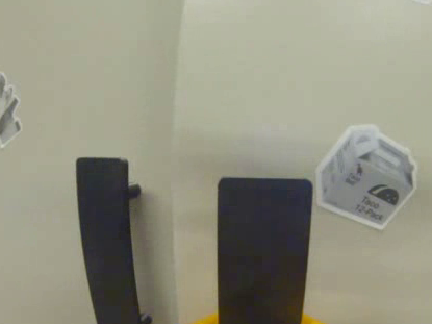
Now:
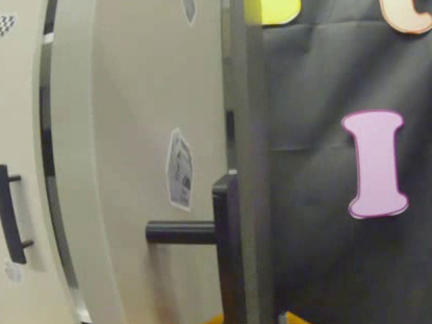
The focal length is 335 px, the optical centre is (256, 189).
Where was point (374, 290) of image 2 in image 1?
out of view
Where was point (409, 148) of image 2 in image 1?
out of view
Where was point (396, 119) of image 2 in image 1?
out of view
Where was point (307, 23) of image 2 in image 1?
out of view
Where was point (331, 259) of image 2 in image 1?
hidden
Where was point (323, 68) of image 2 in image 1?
out of view
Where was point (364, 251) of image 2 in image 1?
out of view
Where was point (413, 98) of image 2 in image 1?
out of view
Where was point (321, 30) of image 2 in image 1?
out of view
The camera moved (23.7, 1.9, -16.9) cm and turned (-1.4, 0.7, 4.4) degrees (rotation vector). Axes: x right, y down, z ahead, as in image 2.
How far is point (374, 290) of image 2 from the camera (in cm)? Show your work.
Match in image 1: out of view, so can't triangulate
Depth ≈ 92.0 cm
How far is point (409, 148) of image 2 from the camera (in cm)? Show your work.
Match in image 1: out of view, so can't triangulate
Depth ≈ 84.1 cm
